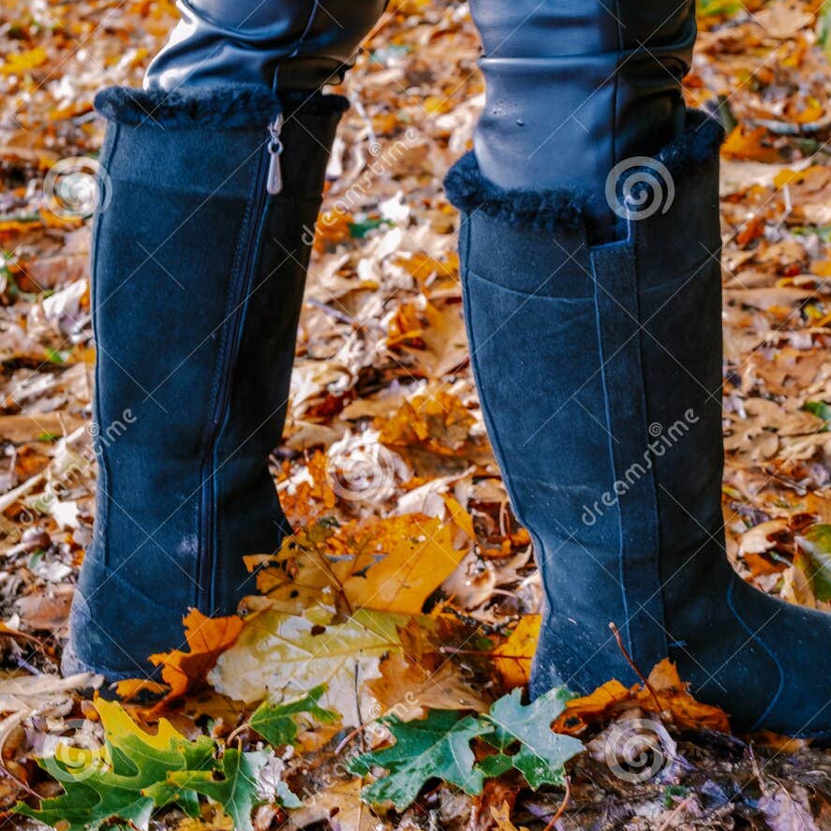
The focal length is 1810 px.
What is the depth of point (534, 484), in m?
1.071
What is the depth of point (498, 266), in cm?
102.4
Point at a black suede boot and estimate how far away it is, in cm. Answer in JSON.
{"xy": [646, 456], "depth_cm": 104.8}
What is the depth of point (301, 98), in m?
1.135
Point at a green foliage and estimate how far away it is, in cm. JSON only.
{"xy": [151, 782], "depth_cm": 108.9}
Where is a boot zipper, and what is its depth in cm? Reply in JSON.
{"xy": [231, 350], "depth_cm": 114.7}
